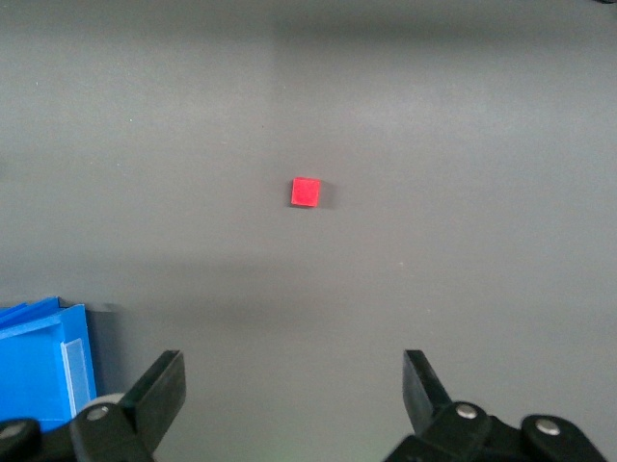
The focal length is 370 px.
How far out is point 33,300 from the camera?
2.023 ft

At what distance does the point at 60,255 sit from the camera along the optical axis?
598mm

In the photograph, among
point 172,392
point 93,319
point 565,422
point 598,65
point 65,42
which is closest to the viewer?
point 565,422

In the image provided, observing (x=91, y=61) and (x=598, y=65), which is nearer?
(x=598, y=65)

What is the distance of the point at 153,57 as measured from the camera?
529mm

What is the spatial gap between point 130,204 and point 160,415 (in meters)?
0.51

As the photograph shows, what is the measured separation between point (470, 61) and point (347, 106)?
0.580 feet

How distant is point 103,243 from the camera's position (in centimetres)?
59.0

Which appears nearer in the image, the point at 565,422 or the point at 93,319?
the point at 565,422

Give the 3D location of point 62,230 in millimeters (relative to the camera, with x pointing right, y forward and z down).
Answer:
(-397, 590, -3)

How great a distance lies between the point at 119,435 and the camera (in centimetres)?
9.2

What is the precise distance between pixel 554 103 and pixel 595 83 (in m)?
0.06

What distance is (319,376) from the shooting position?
2.011 ft

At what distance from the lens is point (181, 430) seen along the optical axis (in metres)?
0.65

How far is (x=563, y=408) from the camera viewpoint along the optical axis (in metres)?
0.60

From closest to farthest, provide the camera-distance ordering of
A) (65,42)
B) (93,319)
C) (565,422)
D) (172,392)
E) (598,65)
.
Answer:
(565,422) < (172,392) < (598,65) < (65,42) < (93,319)

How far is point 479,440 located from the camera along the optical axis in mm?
92

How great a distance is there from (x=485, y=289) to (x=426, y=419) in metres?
0.51

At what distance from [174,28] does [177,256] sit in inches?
13.10

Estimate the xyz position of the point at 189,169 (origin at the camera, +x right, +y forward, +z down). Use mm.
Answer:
(-182, 558, -94)

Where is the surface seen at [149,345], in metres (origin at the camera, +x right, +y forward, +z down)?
(-0.270, 0.621, 0.189)

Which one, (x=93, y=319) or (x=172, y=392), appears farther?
(x=93, y=319)

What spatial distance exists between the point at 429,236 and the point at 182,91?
1.372 ft
